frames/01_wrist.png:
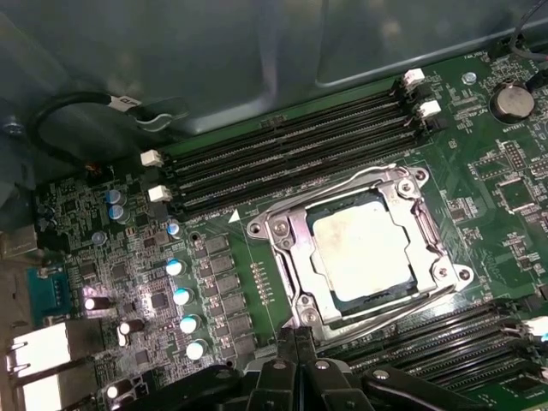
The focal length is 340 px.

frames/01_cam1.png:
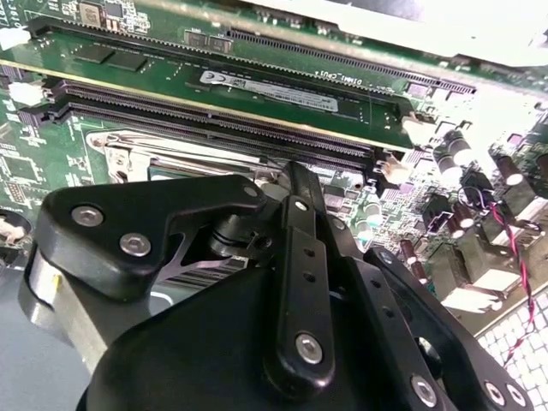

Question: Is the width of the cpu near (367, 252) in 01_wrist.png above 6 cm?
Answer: No

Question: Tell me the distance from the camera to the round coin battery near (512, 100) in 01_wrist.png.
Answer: From where the picture was taken, the round coin battery near (512, 100) in 01_wrist.png is about 18.8 cm away.

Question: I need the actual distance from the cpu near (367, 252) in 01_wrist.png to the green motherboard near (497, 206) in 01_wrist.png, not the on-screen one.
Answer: A straight line from the cpu near (367, 252) in 01_wrist.png to the green motherboard near (497, 206) in 01_wrist.png would be 7.8 cm long.

